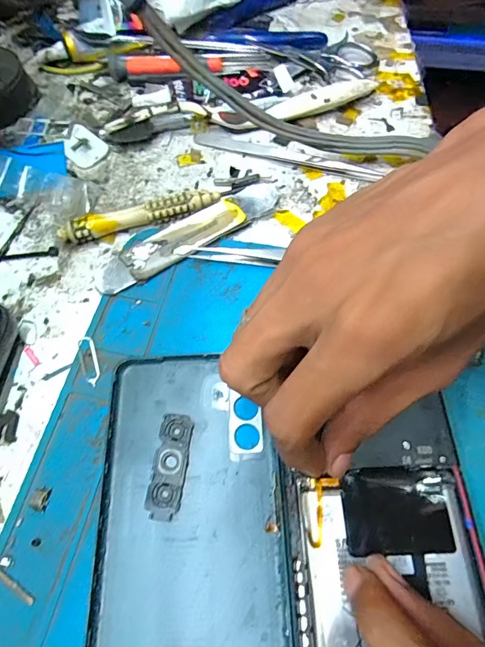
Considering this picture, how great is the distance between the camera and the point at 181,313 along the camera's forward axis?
0.20 m

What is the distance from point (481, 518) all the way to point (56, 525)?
17.5 cm

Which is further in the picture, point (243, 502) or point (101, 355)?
point (101, 355)

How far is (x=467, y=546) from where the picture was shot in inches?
5.76

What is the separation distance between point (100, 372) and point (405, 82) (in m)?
0.29

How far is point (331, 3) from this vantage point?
328 millimetres

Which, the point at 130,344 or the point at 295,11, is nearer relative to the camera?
the point at 130,344

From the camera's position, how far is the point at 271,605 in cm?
14.7

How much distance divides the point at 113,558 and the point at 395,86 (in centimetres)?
33.2

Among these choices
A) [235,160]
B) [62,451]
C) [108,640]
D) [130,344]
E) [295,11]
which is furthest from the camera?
[295,11]

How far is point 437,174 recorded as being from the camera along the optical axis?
12.4 cm

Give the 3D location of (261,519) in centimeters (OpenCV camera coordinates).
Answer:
(0.8, 8.1, 15.9)

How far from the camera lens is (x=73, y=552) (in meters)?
0.16

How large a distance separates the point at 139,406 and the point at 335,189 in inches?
6.70

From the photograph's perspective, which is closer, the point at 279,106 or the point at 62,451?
the point at 62,451

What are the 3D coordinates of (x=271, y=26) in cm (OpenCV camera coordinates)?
(2.4, -24.9, 32.4)

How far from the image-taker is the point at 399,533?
14.9 centimetres

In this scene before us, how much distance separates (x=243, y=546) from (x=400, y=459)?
7.4cm

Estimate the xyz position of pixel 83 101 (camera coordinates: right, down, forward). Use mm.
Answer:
(-117, -163, 283)

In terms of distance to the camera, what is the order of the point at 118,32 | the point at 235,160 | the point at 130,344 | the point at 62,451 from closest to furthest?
1. the point at 62,451
2. the point at 130,344
3. the point at 235,160
4. the point at 118,32

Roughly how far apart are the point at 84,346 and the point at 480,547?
0.19m

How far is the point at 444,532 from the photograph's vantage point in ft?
0.48

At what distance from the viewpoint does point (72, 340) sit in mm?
201
